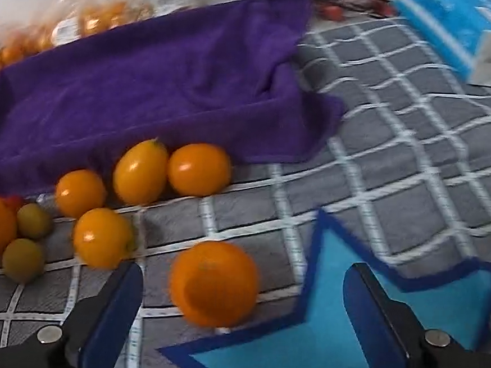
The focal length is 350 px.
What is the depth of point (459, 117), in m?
0.205
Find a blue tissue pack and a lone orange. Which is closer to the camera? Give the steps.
Blue tissue pack: pixel (466, 25), depth ≈ 21.7 cm
Lone orange: pixel (214, 284), depth ≈ 13.9 cm
Compare the depths: 13.9 < 21.7
Closer to the camera: lone orange
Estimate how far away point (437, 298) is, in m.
0.137
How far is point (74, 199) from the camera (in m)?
0.196
